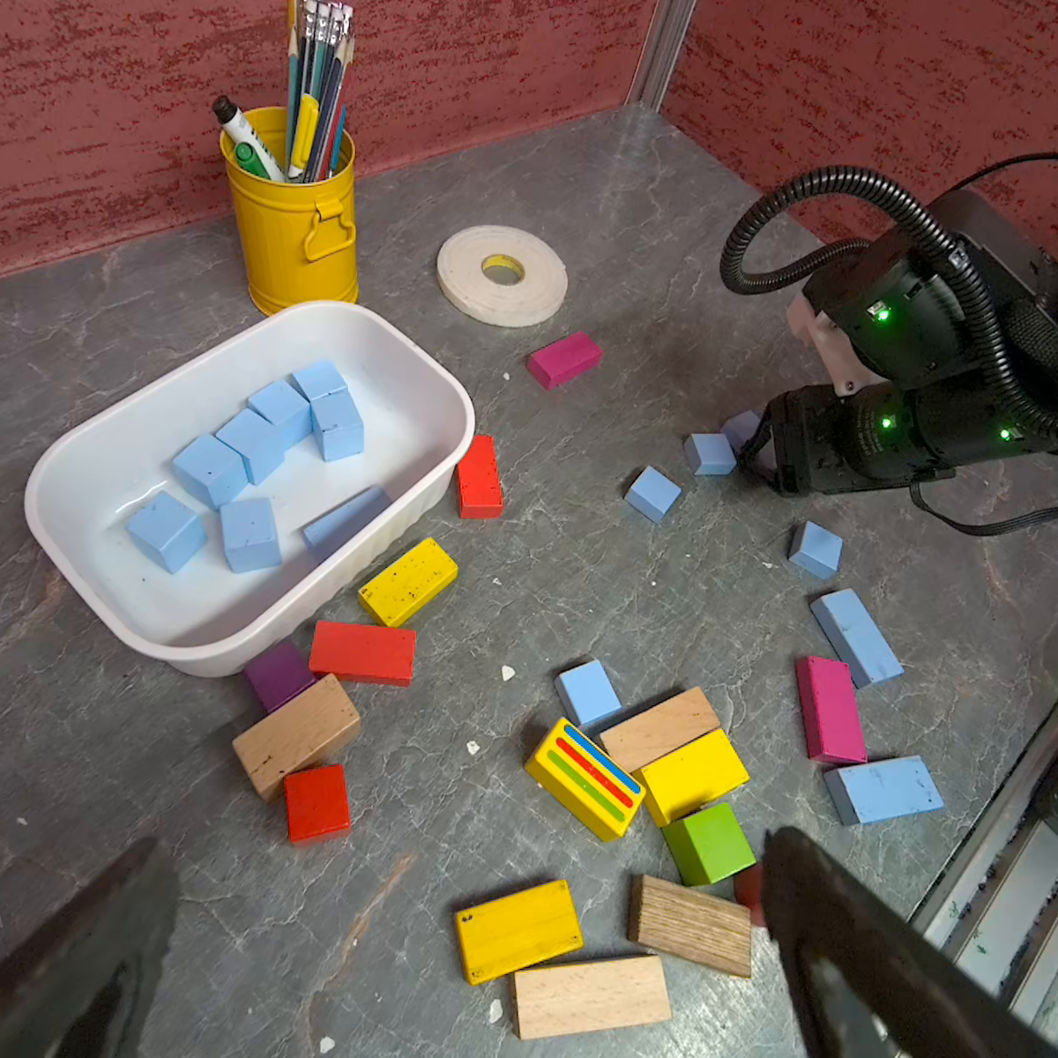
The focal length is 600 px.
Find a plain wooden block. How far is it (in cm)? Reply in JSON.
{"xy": [584, 997], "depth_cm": 28.4}
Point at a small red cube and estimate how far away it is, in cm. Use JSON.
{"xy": [320, 817], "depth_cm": 29.3}
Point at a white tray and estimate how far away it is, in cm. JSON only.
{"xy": [197, 619], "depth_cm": 36.0}
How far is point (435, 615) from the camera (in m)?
0.39
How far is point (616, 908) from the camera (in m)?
0.32
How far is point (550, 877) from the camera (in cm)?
31.9
